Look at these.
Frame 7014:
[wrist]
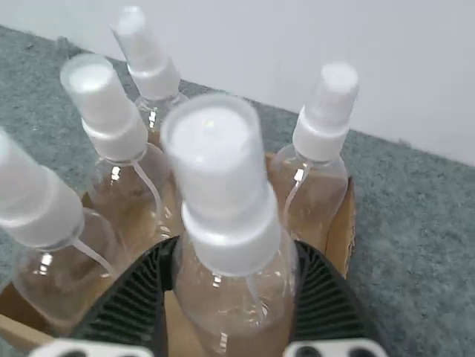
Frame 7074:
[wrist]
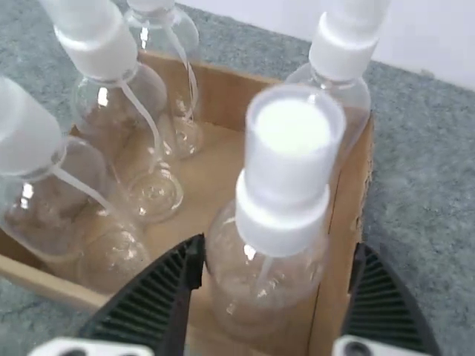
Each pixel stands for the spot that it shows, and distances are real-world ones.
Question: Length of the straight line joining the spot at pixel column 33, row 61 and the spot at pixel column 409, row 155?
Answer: Around 0.353 meters

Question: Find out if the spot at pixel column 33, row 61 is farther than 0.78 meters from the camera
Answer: No

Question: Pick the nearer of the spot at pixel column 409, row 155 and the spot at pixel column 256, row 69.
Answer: The spot at pixel column 409, row 155

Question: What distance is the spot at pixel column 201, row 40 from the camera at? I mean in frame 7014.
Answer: Around 0.396 meters

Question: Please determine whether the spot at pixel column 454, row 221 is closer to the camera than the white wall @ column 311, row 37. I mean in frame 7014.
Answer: Yes

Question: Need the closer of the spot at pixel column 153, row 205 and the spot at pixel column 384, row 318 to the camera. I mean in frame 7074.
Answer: The spot at pixel column 384, row 318

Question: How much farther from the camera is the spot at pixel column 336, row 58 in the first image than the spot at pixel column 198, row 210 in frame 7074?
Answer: 0.103 meters

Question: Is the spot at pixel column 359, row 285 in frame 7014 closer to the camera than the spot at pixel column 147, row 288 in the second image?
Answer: No

